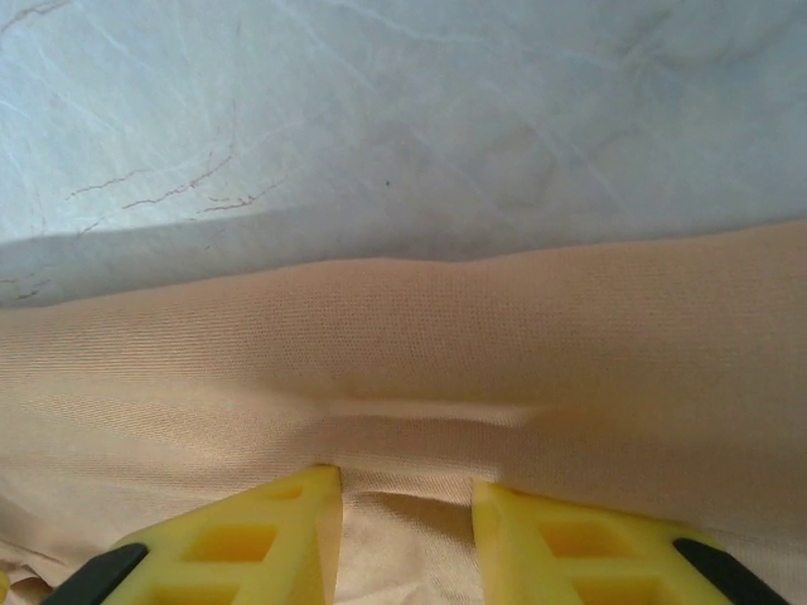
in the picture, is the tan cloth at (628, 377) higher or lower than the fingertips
Higher
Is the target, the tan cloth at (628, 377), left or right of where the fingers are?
Right
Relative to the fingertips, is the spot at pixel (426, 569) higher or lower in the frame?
Lower
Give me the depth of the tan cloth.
6 cm
